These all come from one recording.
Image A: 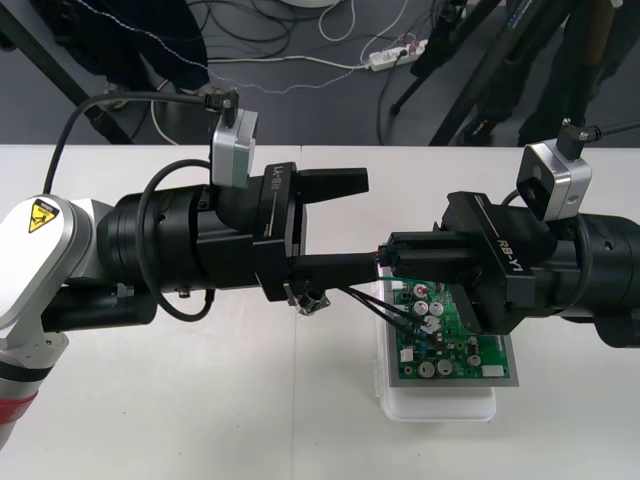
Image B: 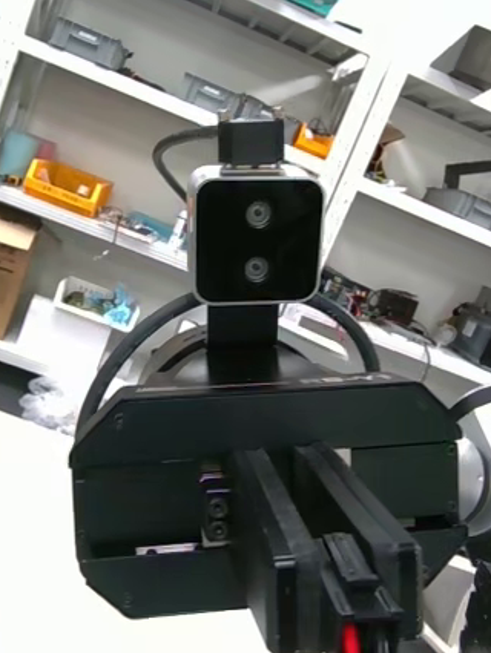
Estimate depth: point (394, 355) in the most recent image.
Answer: Point (394, 355) in the most recent image sits about 2.90 meters away.
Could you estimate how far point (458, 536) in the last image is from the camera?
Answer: Depth: 0.19 meters.
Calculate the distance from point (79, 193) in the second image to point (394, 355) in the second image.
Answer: Roughly 1.62 meters in a straight line.
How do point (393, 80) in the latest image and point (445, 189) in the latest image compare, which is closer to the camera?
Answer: The closer one is point (393, 80) in the latest image.
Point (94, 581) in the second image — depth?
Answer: The camera is 0.17 meters from point (94, 581) in the second image.
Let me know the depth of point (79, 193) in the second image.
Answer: 2.50 meters from the camera.
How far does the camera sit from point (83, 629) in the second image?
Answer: That's 0.59 meters.
